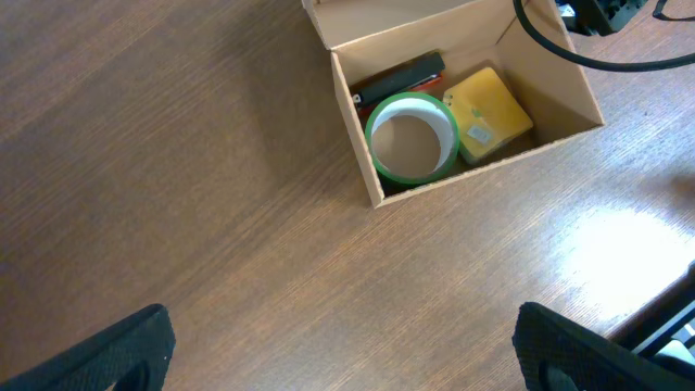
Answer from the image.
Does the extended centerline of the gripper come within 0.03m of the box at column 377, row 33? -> No
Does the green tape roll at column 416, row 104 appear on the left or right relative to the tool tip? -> I'm going with right.
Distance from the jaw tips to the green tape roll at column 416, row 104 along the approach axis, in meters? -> The green tape roll at column 416, row 104 is 0.286m ahead.
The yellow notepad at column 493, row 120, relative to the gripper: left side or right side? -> Going by the photo, right.
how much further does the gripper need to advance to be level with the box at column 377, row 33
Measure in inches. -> Roughly 10.0in.
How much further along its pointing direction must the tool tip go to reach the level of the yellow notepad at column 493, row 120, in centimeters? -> Still 28.9cm.
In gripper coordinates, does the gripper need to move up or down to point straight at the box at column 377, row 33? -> Go up.
